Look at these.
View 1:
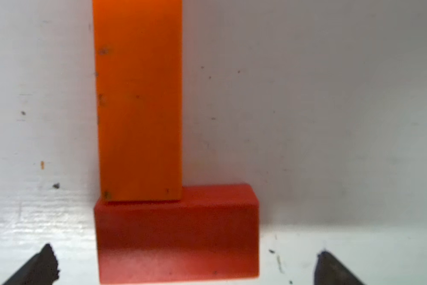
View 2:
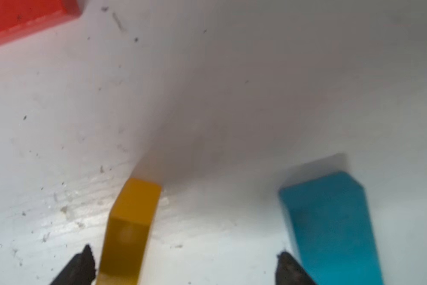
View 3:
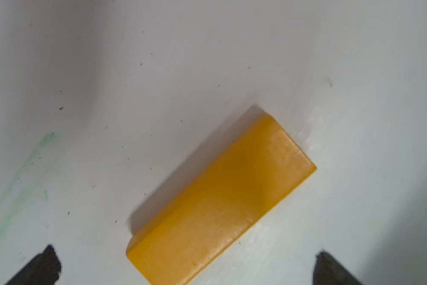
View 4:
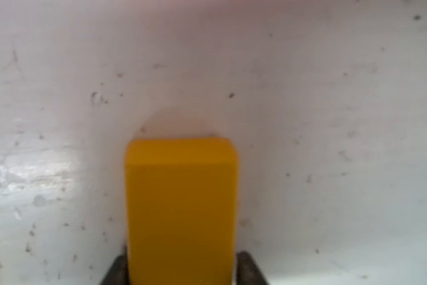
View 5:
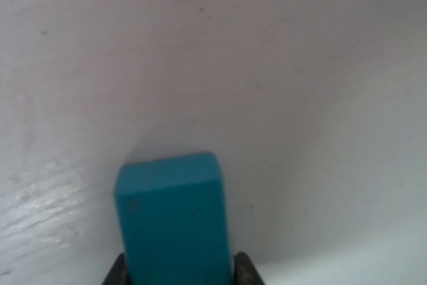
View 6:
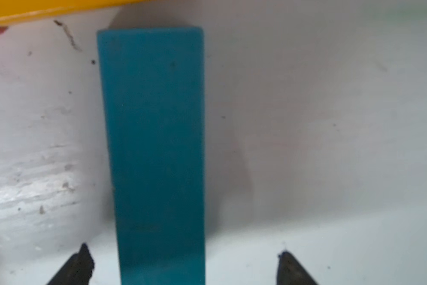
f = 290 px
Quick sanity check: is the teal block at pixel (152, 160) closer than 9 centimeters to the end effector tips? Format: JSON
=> {"result": true}
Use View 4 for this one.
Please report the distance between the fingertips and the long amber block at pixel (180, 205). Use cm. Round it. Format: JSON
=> {"result_cm": 4}
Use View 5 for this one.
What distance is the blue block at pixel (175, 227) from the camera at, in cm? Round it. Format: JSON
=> {"result_cm": 8}
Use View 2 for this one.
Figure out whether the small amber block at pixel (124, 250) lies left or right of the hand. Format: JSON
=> {"result": "left"}
